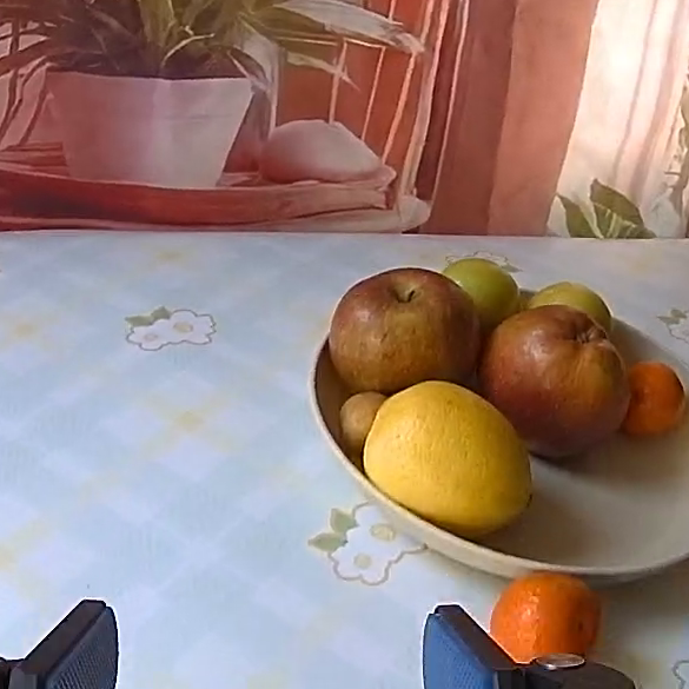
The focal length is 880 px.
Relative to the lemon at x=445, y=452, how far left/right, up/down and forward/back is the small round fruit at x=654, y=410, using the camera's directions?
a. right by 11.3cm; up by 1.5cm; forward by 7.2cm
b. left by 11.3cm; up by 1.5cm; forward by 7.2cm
a
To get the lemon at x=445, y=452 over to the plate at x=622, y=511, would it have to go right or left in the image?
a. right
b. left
a
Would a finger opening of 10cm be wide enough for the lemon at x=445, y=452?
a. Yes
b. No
a
